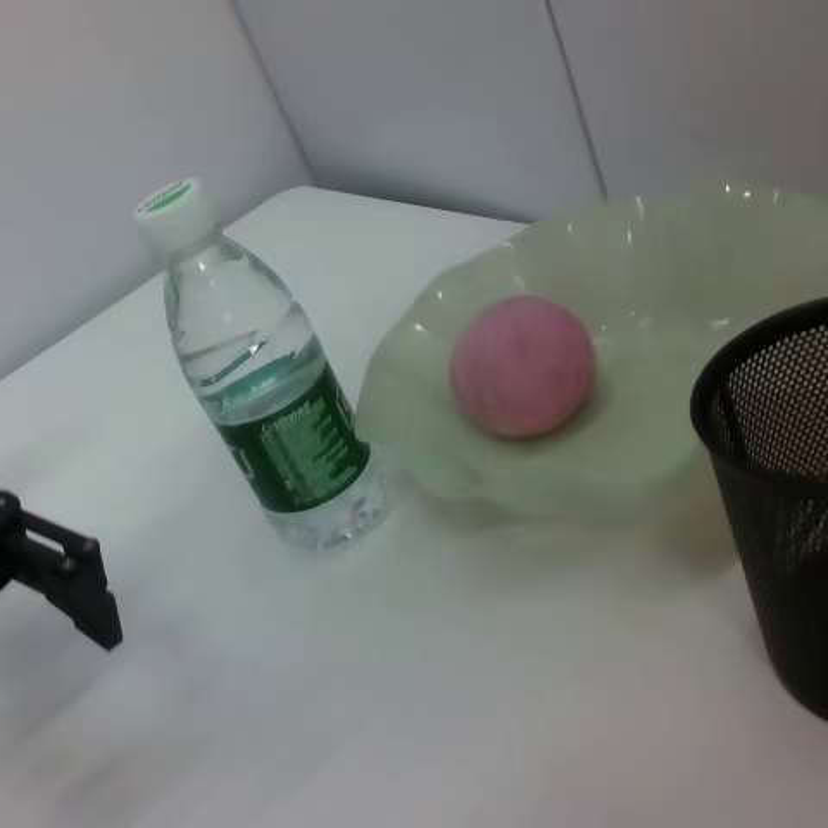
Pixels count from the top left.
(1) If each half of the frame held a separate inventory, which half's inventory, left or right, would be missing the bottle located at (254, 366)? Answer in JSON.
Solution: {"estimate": "right"}
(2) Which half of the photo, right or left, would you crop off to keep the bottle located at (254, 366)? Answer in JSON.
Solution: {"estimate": "right"}
